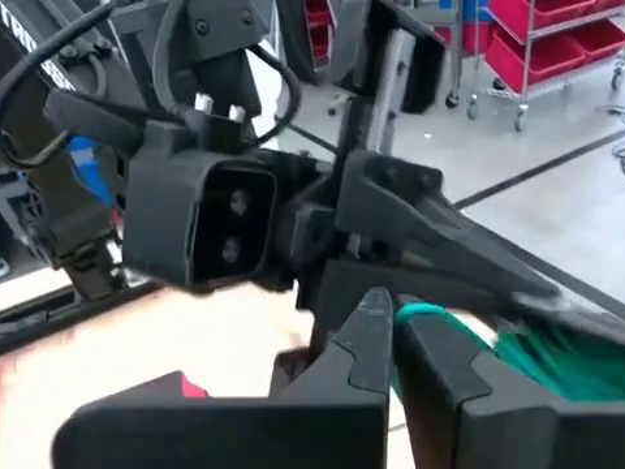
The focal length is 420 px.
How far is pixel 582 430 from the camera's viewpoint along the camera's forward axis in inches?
1.31

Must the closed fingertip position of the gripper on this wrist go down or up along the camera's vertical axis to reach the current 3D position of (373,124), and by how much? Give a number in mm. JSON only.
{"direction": "up", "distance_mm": 64}

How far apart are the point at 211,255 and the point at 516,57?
9.964 feet

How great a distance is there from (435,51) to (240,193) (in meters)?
0.11

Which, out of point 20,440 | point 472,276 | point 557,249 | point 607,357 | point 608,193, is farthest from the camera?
point 608,193

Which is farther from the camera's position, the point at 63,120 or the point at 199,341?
the point at 199,341

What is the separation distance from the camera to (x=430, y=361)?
0.07m

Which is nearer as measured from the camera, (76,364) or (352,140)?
(352,140)

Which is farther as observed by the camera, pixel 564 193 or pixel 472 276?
pixel 564 193

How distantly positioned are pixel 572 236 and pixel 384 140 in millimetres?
1892

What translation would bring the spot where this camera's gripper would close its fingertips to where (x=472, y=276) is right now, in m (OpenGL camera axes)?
(0.033, 0.005, -0.031)

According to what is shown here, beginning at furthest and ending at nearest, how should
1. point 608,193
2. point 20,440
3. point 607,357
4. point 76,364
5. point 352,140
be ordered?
point 608,193 → point 76,364 → point 20,440 → point 352,140 → point 607,357

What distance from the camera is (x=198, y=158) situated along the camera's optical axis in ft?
0.49

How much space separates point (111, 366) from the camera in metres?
0.50

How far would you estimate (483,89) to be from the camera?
3.08m

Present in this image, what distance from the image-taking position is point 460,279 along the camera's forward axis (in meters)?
0.14

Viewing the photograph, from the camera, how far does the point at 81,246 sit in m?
0.53

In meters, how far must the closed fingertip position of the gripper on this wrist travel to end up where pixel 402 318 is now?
0.02

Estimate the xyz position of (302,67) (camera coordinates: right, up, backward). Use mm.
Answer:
(-89, 1714, -4344)

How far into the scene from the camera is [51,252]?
50.9 centimetres

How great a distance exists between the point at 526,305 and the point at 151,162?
13.6 centimetres

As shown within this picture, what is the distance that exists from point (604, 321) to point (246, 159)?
13.1 cm

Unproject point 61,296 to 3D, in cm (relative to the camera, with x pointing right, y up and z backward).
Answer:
(-33.7, -8.4, -60.0)

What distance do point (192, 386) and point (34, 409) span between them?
20.0 centimetres

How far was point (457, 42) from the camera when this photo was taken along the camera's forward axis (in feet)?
9.99

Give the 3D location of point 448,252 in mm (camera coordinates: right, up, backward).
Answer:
(48, -6, -143)

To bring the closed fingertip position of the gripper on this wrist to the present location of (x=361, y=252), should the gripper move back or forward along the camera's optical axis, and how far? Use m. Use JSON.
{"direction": "forward", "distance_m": 0.065}
